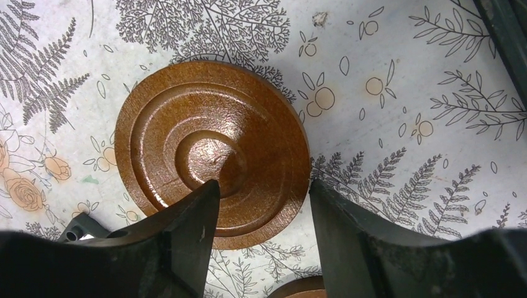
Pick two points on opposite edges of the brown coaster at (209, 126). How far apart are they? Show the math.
Real span ≈ 10.6 cm
Edge pixels: (123, 106), (305, 195)
Apparent span = √((305 - 123)² + (195 - 106)²) = 203 px
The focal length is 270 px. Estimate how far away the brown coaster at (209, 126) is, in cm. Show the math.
Distance from the camera = focal length · real span / apparent span = 270 · 10.6 / 203 = 14.1 cm
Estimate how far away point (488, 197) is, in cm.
14.0
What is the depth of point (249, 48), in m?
0.13
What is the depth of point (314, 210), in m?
0.14
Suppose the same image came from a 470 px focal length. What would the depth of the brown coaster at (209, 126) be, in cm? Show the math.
Distance from the camera = focal length · real span / apparent span = 470 · 10.6 / 203 = 24.5 cm
